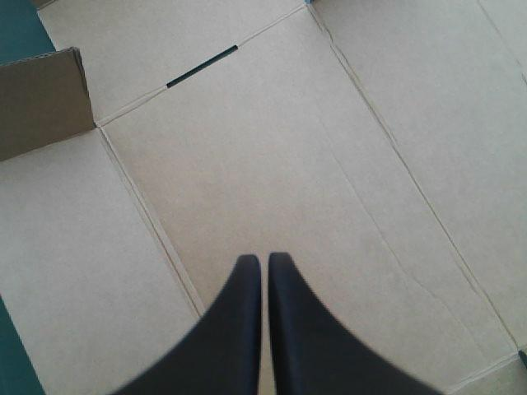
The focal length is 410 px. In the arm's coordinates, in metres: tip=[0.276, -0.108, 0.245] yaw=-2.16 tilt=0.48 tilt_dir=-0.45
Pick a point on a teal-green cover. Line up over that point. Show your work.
Teal-green cover: at (25, 39)
Spot straight below the gripper: (280, 246)
Offset right in the image ≈ -0.197 m
Offset up in the image ≈ 0.167 m
Image right, in the arm's axes = (cos(yaw), sin(yaw)) = (cos(-2.16), sin(-2.16)) = (-0.556, -0.831)
Image up, in the arm's axes = (-sin(yaw), cos(yaw)) = (0.831, -0.556)
Move = offset right · image right + offset up · image up = -0.197 · (-0.556, -0.831) + 0.167 · (0.831, -0.556) = (0.248, 0.071) m
New position = tip + move = (0.276, -0.108) + (0.248, 0.071) = (0.524, -0.037) m
Distance to move = √(0.248² + 0.071²) = 0.258 m
Lined up to begin with (within 0.02 m)? 0.258 ≥ 0.02, so no
